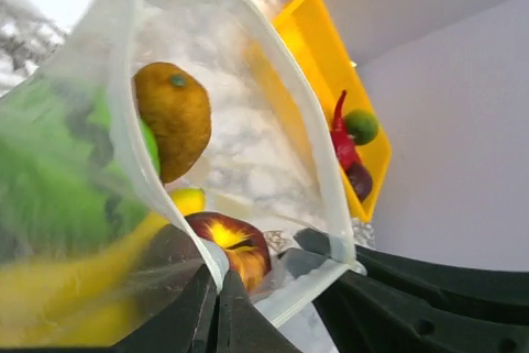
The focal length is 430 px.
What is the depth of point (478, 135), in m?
0.843
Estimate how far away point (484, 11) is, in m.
0.865
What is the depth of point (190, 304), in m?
0.105
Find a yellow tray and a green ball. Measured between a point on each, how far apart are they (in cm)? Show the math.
Yellow tray: pixel (305, 26), depth: about 81.0 cm
Green ball: pixel (361, 123), depth: about 84.6 cm
Difference across the image: about 21.0 cm
Depth difference = 84.6 - 81.0 = 3.6 cm
Total distance = sqrt(difference across the image^2 + depth difference^2) = sqrt(21.0^2 + 3.6^2) = 21.3 cm
